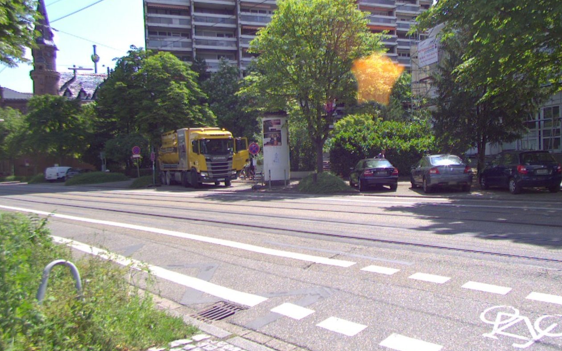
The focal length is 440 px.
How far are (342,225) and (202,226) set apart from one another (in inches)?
126

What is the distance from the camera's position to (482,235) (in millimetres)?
7285

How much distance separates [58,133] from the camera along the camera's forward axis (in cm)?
5443

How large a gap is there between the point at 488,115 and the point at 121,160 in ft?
174

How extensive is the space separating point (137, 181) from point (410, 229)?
28553 mm

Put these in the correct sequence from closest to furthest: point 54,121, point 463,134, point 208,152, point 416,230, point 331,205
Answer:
point 416,230
point 331,205
point 463,134
point 208,152
point 54,121

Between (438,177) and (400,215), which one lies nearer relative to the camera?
(400,215)

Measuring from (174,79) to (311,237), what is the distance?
1169 inches

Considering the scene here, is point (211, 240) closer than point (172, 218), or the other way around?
point (211, 240)

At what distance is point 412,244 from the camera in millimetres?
7007

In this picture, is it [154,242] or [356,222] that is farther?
[356,222]

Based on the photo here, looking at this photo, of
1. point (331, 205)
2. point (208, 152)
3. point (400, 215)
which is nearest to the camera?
point (400, 215)

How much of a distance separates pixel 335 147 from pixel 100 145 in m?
35.4

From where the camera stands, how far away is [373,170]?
1872 centimetres

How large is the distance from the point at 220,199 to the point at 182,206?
6.77 feet

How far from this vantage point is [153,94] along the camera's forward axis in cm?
3566

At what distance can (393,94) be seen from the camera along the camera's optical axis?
5519 centimetres

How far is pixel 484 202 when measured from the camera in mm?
12295

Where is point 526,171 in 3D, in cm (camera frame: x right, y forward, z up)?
(832, 1451, 14)

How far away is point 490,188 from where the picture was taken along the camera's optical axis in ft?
54.6

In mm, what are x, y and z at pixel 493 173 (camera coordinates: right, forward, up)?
(8207, 16648, 80)

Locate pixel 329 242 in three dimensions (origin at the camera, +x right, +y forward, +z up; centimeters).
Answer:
(84, 758, -111)

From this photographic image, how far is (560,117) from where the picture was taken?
91.5 ft
